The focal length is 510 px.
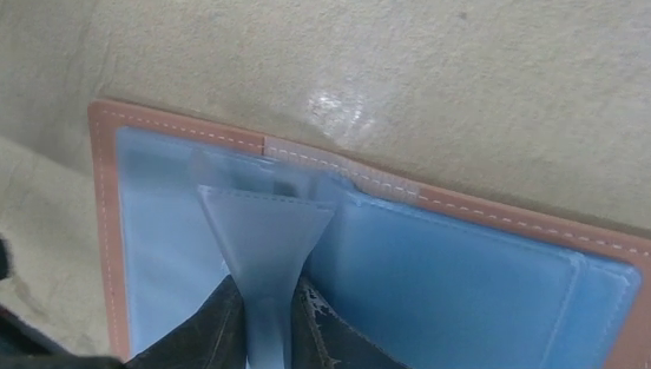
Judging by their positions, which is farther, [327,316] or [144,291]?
[144,291]

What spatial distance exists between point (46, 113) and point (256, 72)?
83 mm

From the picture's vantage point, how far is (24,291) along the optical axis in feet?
0.691

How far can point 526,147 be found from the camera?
115mm

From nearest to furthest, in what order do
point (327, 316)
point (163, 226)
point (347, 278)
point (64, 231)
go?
point (327, 316) → point (347, 278) → point (163, 226) → point (64, 231)

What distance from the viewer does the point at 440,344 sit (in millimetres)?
137

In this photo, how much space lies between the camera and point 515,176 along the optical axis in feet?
0.387

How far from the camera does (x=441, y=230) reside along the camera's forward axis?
0.414 feet

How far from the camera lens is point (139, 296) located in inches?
7.01

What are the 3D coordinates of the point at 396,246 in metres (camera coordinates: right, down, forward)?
(0.018, 0.016, 0.131)

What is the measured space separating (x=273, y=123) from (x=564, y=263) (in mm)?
77

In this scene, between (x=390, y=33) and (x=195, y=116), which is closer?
(x=390, y=33)

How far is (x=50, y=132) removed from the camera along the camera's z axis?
16.7 centimetres

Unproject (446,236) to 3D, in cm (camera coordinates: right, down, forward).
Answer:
(2.9, 1.3, 12.6)

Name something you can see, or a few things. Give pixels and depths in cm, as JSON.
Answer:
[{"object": "pale blue inner leaf", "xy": [262, 235], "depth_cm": 13.9}]

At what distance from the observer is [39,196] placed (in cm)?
18.2

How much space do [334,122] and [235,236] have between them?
4.2cm

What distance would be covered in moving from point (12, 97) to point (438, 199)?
0.478 ft
